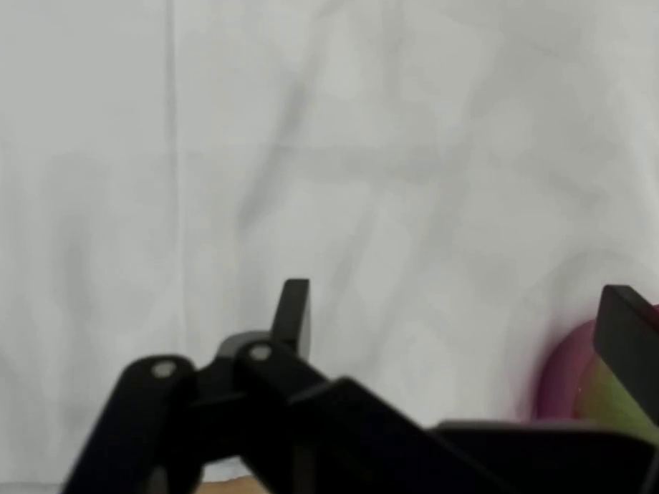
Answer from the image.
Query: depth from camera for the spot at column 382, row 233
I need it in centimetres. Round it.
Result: 27 cm
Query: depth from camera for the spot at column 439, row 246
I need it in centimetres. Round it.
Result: 27 cm
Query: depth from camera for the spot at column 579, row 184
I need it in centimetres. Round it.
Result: 29 cm
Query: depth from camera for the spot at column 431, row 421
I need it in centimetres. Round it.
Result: 27 cm
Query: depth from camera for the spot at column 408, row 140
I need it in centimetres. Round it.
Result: 27 cm
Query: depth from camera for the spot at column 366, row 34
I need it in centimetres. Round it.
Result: 27 cm
